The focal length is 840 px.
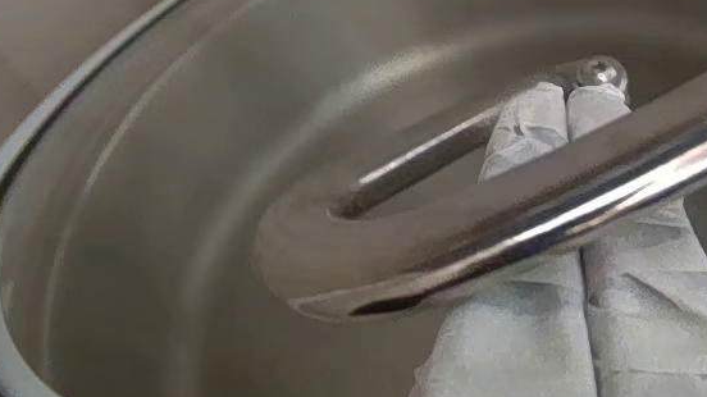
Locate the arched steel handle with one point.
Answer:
(698, 127)

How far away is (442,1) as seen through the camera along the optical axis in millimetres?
402

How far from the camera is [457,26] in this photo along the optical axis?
408mm

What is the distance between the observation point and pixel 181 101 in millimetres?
360

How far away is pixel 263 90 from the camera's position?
390mm

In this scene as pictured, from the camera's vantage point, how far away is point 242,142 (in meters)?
0.386

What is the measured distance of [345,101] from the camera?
41.6cm

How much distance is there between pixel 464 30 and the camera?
16.05 inches
